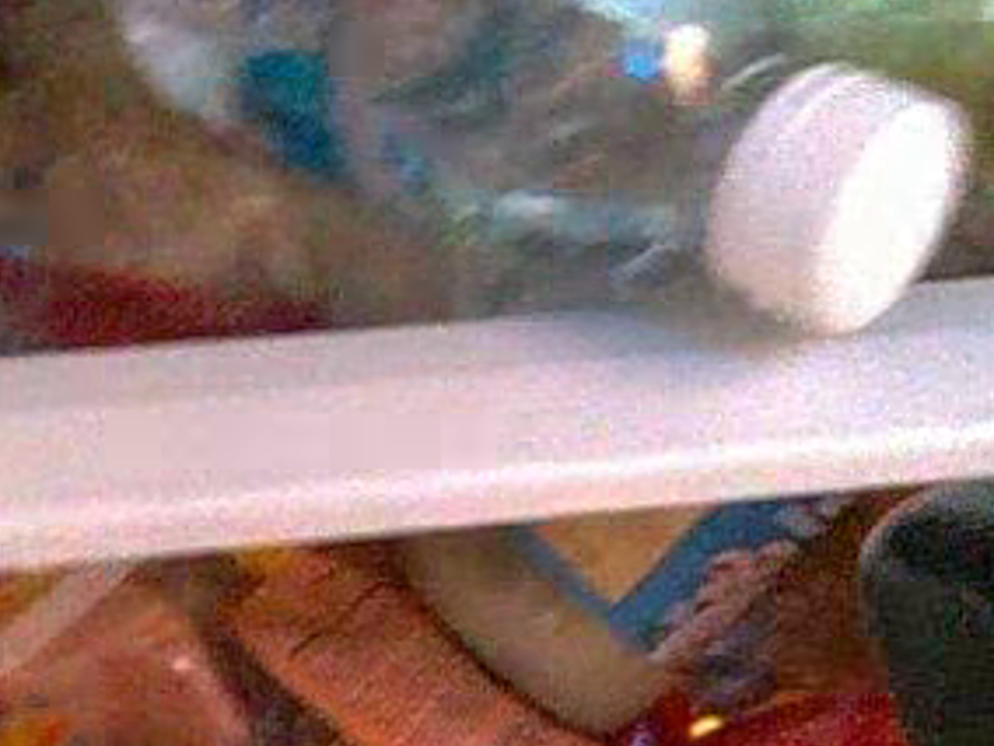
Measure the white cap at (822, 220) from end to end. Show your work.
Physical size ≈ 3.0 cm
Edges: (777, 312), (893, 80)
Size in pixels = √((893 - 777)² + (312 - 80)²) = 259 px
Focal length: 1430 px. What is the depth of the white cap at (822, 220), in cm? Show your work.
Distance from the camera = focal length × physical size / size in pixels = 1430 × 3.0 / 259 = 16.6 cm
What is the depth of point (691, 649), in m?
0.33
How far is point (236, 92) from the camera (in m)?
0.23
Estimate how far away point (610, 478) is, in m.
0.17
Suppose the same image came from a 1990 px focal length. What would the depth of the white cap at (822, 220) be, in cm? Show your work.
Distance from the camera = focal length × physical size / size in pixels = 1990 × 3.0 / 259 = 23.1 cm
